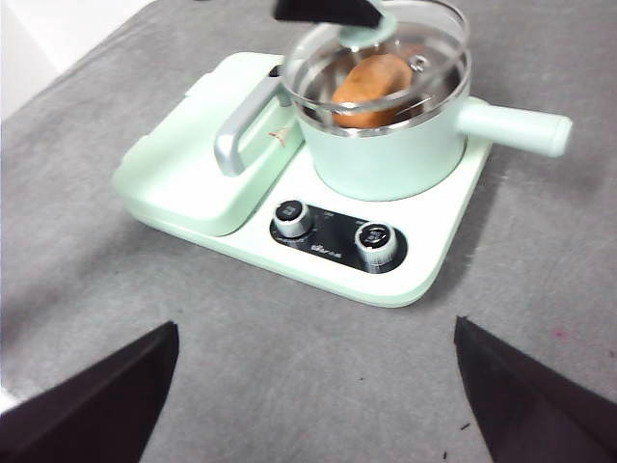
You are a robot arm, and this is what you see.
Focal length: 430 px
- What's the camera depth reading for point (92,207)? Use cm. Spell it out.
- Fifty-eight centimetres
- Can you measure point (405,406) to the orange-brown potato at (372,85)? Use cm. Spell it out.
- Twenty-seven centimetres
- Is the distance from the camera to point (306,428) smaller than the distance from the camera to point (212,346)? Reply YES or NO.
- YES
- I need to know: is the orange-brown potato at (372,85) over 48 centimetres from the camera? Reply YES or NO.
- NO
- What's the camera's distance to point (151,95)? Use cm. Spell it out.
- Seventy-three centimetres
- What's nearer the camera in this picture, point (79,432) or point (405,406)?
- Point (79,432)
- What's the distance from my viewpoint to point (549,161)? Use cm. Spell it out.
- Forty-six centimetres
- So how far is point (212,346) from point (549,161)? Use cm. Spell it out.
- Thirty-nine centimetres
